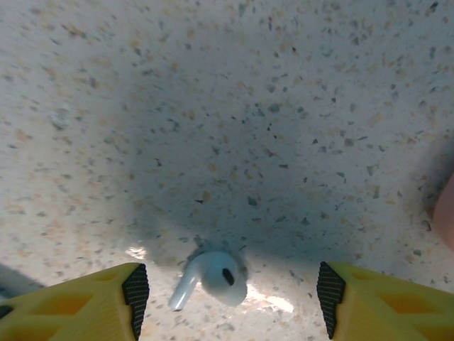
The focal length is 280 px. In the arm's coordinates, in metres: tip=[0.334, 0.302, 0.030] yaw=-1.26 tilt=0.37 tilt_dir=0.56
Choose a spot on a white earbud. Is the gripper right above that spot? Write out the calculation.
White earbud: pixel (215, 268)
Where the gripper would land: (233, 271)
Error right in the image ≈ -0.005 m
Error up in the image ≈ 0.003 m
Image right, in the arm's axes = (cos(yaw), sin(yaw)) = (cos(-1.26), sin(-1.26)) = (0.306, -0.952)
Image up, in the arm's axes = (-sin(yaw), cos(yaw)) = (0.952, 0.306)
Move = error right × image right + error up × image up = -0.005 × (0.306, -0.952) + 0.003 × (0.952, 0.306) = (0.001, 0.006) m
New position = tip + move = (0.334, 0.302) + (0.001, 0.006) = (0.335, 0.308) m
Distance to move = √(0.001² + 0.006²) = 0.006 m
Lined up (within 0.02 m)? 0.006 < 0.02, so yes
